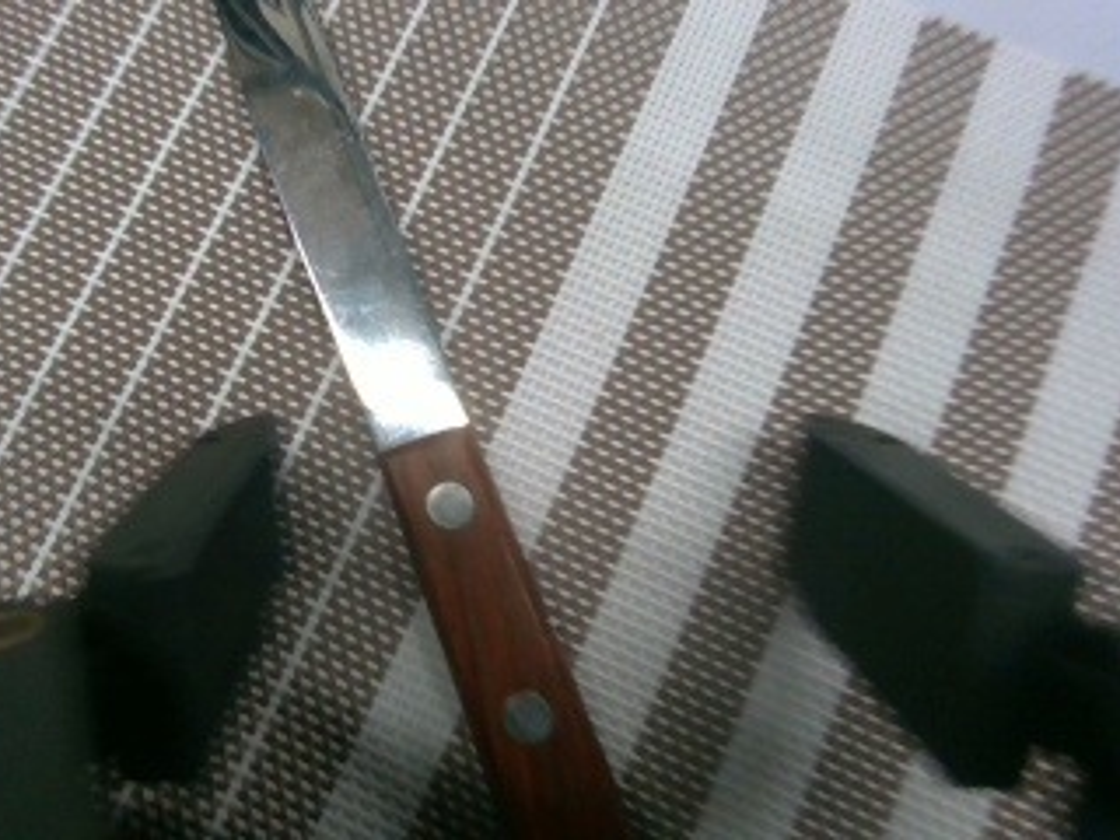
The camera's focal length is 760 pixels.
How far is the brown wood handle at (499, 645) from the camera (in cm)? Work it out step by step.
Actual size ≈ 1.1 cm
Edges: (452, 664), (546, 627)
Apparent size = √((546 − 452)² + (664 − 627)²) = 101 px
Depth = focal length × actual size / apparent size = 760 × 1.1 / 101 = 8.3 cm
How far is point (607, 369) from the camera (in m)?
0.108
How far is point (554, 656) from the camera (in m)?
0.082
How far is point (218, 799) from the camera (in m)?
0.100
